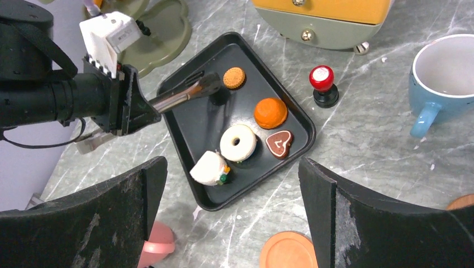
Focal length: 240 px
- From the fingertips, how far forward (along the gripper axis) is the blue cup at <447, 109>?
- about 0.118 m
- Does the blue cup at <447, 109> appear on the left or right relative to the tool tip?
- right
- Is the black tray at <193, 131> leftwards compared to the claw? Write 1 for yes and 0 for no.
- 1
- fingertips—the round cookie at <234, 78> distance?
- about 0.381 m
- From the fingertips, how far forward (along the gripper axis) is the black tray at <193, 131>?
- about 0.253 m
